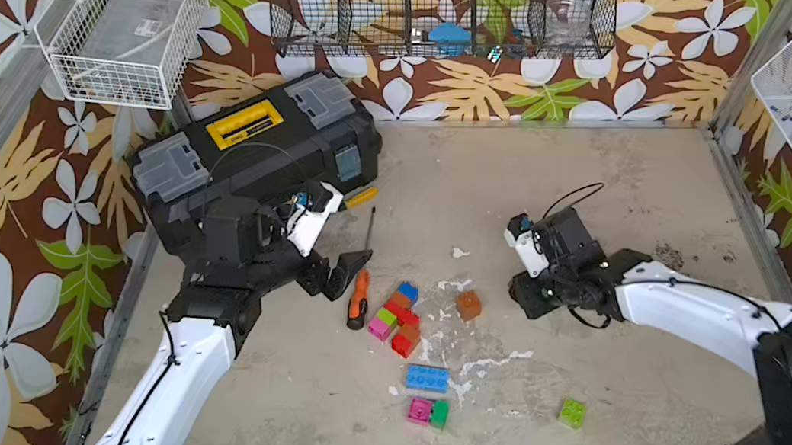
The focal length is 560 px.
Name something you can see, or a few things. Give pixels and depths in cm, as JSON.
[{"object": "red long lego brick", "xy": [404, 315], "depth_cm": 92.3}, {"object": "lime green lego brick", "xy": [573, 414], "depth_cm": 83.7}, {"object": "magenta lego brick", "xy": [419, 411], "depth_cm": 83.5}, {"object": "blue object in basket", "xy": [451, 39], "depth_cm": 96.1}, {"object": "dark green lego brick", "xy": [439, 413], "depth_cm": 83.5}]
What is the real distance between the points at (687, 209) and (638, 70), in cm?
29.9
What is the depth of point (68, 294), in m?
0.859
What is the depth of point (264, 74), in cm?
117.6
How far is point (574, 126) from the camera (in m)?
1.251
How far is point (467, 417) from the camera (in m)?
0.848
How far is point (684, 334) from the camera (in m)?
0.575
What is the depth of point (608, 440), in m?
0.830
